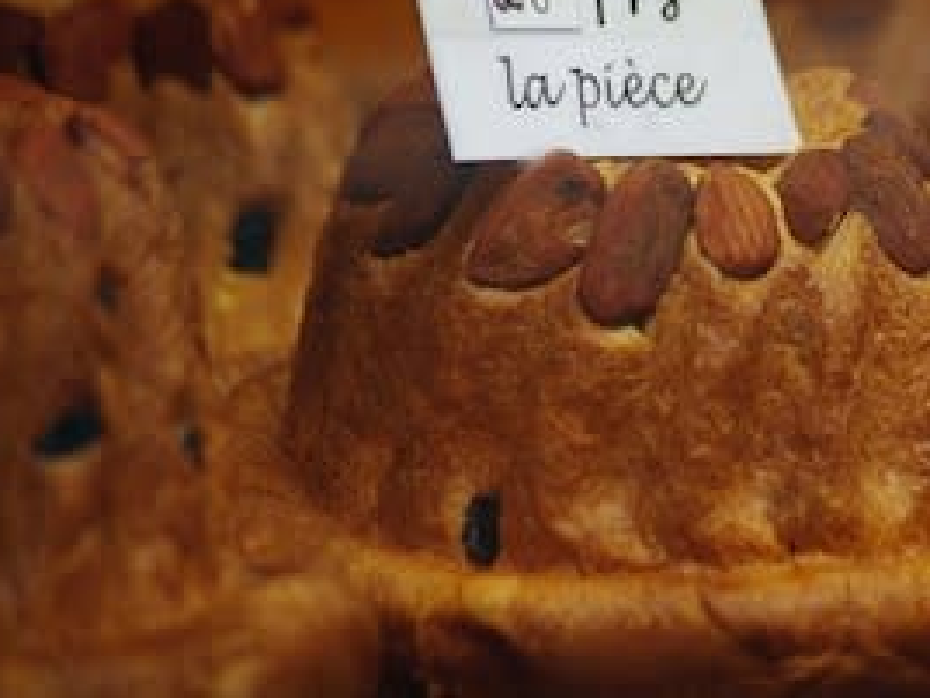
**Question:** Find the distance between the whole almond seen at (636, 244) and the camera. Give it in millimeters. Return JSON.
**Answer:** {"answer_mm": 575}

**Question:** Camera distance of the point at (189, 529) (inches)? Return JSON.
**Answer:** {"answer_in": 21.2}

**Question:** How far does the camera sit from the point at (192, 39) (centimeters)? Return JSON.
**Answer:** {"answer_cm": 68.0}

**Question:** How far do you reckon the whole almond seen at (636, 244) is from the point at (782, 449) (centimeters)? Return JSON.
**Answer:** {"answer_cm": 3.8}

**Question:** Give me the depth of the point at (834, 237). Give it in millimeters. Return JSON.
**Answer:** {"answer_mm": 587}

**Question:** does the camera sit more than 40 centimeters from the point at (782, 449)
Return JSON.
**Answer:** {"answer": true}

